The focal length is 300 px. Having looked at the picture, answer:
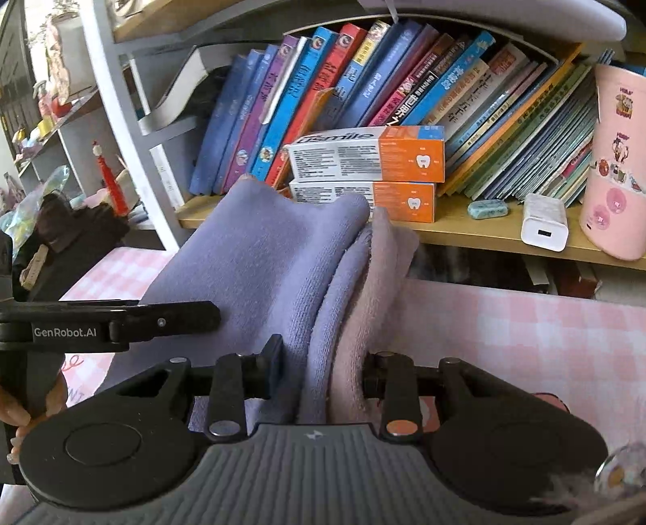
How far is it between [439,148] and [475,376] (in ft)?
0.664

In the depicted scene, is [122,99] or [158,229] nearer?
[122,99]

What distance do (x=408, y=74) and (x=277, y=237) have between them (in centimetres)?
20.7

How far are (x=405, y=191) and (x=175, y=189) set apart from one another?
330 millimetres

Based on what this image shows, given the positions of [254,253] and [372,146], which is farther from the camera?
[372,146]

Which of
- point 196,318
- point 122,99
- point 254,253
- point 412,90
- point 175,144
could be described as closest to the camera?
point 196,318

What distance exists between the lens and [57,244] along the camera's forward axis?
41.1 cm

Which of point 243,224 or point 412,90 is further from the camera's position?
point 412,90

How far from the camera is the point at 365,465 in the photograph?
0.048 metres

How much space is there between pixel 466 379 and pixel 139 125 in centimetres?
42.8

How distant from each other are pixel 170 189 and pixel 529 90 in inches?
18.60

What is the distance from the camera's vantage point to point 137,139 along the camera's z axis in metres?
0.314

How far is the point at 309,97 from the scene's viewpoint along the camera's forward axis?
0.954 ft

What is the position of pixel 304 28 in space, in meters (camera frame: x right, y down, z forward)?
(-0.010, -0.251, 0.240)

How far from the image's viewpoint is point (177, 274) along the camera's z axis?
16.4 cm

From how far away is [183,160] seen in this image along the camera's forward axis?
1.328ft

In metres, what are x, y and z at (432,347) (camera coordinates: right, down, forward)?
(0.087, 0.058, 0.205)

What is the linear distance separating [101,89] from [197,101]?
5.61 inches

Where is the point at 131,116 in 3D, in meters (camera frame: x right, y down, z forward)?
(-0.231, -0.194, 0.296)

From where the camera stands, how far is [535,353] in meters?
0.172

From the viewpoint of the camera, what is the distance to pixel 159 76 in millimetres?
330

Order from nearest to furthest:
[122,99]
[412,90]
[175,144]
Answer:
[412,90] → [122,99] → [175,144]

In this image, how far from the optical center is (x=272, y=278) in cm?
16.5
